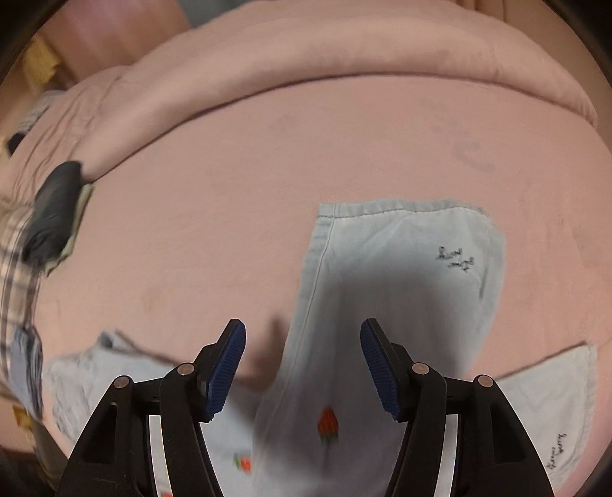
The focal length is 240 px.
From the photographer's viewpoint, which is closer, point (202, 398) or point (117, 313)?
point (202, 398)

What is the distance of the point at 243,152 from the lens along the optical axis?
8.96 inches

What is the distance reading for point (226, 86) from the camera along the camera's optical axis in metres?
0.253

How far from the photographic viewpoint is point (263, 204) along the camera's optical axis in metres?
0.193

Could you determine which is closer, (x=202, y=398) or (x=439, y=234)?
(x=202, y=398)

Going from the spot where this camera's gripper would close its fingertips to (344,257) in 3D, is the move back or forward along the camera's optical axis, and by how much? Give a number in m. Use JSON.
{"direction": "forward", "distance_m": 0.026}

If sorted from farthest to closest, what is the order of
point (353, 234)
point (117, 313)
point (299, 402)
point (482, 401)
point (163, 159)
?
point (163, 159), point (117, 313), point (353, 234), point (299, 402), point (482, 401)

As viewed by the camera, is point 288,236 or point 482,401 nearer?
point 482,401

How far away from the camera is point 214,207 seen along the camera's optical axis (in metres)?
0.209

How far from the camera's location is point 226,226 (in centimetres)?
19.5

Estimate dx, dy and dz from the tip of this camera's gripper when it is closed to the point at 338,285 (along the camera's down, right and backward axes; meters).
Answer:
(-0.020, 0.019, -0.020)

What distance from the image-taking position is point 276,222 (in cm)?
18.2

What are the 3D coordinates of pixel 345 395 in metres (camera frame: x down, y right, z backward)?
(0.081, 0.023, -0.122)

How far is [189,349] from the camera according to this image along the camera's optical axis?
0.161 meters

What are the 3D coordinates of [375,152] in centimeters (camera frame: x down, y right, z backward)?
(-9.5, 6.0, -18.5)

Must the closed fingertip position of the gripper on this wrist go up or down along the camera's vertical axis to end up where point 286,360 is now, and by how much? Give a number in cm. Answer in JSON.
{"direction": "down", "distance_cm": 2.6}

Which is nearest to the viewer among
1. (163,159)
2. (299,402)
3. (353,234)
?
(299,402)

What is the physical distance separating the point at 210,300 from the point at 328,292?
94 millimetres

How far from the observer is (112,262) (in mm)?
233

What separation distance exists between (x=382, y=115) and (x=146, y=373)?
33.8cm

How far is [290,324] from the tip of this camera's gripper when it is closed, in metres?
0.025

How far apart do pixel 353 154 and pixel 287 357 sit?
0.561ft

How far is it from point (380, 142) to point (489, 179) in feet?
0.345

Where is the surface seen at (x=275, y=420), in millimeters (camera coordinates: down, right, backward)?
(100, -19, -120)

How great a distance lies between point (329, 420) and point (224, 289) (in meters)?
0.121

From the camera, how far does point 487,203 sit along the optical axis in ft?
0.449

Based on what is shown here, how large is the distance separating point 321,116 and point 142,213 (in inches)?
9.84
